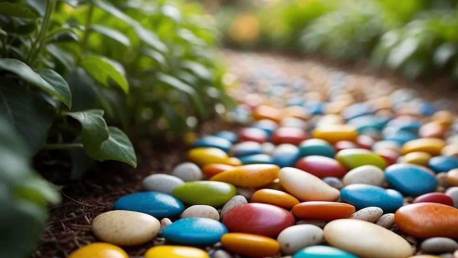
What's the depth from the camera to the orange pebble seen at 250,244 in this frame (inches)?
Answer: About 13.8 in
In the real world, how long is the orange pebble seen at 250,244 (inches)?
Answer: About 1.7 in
